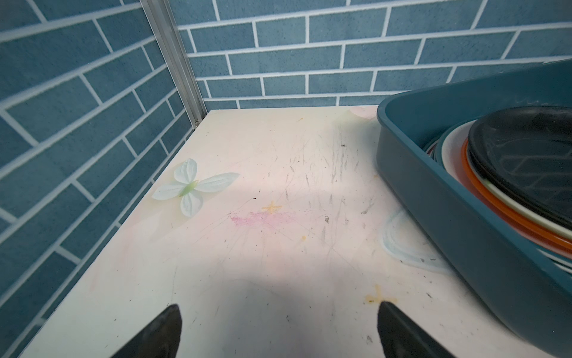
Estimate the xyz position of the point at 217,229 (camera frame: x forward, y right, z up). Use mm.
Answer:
(231, -70, -37)

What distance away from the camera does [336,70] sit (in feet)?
1.235

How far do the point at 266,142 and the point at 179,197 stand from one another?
0.511ft

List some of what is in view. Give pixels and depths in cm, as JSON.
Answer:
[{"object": "bin", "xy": [433, 201], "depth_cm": 16.2}]

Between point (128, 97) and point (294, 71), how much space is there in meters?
0.289

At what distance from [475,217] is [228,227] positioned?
0.212 meters

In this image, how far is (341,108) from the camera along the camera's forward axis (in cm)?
38.0

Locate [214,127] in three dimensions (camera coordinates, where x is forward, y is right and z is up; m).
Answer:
(0.392, -0.126, 0.124)

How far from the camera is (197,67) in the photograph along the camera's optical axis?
0.420 m

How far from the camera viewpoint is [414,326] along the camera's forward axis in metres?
0.075

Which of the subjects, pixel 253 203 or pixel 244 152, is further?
pixel 244 152

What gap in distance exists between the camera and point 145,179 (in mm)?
353

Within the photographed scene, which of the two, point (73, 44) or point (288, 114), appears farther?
point (288, 114)

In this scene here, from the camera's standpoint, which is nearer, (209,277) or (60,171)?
(209,277)

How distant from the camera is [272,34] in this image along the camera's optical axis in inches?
13.95

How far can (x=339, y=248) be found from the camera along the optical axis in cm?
19.9

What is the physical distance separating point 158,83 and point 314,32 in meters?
0.293

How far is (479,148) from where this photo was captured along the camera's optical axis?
0.168m
